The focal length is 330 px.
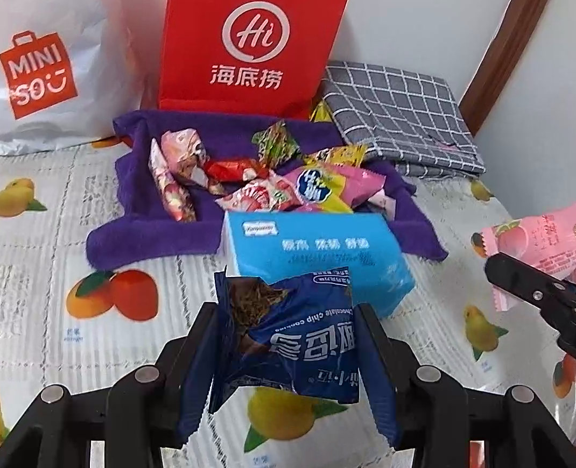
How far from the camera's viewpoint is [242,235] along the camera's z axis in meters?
0.26

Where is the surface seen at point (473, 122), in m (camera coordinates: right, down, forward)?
(0.467, -0.276, 0.702)

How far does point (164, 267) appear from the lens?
11.17 inches

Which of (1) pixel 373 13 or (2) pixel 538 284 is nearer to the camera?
(2) pixel 538 284

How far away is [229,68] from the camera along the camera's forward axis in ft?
1.27

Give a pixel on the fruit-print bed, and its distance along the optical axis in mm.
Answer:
(23, 294), 216 mm

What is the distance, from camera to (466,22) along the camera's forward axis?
0.52m

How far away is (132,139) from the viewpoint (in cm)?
37.8

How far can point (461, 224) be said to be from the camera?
46.3 cm

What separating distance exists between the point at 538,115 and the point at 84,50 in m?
0.83

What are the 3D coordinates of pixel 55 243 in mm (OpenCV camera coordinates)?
(-223, 11, 261)

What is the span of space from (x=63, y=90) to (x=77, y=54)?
1.81 inches

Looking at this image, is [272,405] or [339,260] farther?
[339,260]

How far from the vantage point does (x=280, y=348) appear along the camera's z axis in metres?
0.10

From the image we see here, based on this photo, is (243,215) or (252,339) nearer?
(252,339)

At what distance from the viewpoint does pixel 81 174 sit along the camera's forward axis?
12.88 inches

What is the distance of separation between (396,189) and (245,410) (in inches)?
12.79

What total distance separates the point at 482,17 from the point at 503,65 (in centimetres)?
13.0
